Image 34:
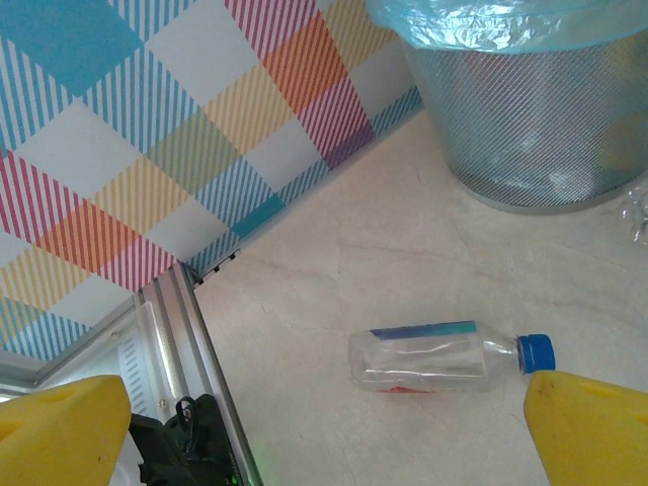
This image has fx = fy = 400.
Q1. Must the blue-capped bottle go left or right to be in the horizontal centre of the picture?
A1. left

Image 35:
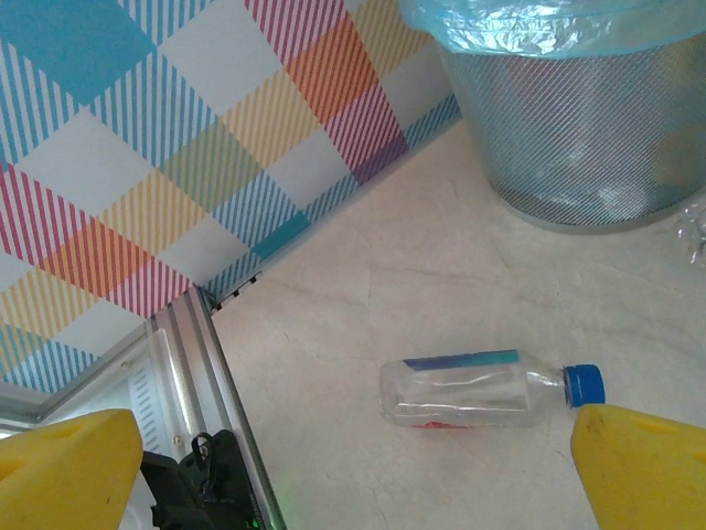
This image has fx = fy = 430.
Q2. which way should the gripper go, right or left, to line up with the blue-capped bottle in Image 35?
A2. right

